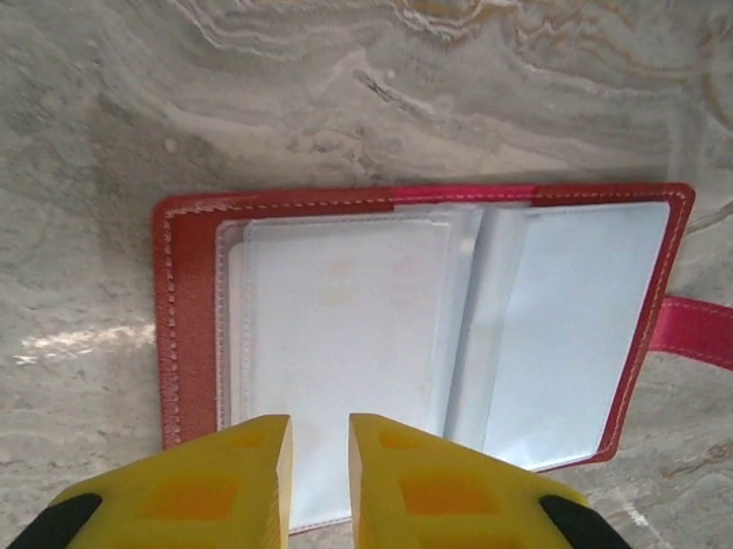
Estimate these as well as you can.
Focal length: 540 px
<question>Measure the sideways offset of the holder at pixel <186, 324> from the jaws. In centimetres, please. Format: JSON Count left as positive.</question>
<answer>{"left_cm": 3.1}</answer>
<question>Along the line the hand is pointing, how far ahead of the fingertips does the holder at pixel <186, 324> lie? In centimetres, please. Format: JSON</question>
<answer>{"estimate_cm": 3.4}</answer>
